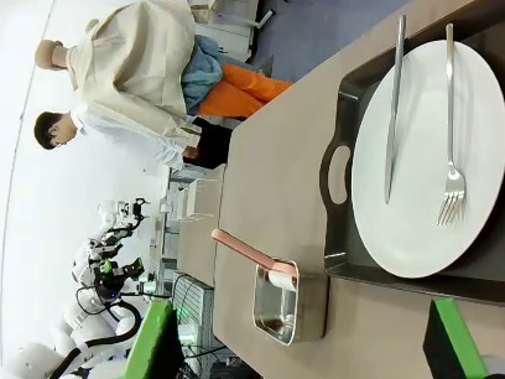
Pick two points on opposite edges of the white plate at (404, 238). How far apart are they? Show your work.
Physical size ~ 22.1 cm
Edges: (408, 276), (445, 73)
Apparent size = sqrt((445 - 408)**2 + (276 - 73)**2) = 206 px
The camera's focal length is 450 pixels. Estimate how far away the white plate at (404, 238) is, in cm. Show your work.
Distance = focal length * physical size / apparent size = 450 * 22.1 / 206 = 48.3 cm
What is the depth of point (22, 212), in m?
3.972
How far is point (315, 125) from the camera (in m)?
0.791
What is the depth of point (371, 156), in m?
0.566
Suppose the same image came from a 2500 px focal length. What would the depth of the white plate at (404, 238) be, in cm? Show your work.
Distance = focal length * physical size / apparent size = 2500 * 22.1 / 206 = 268.2 cm
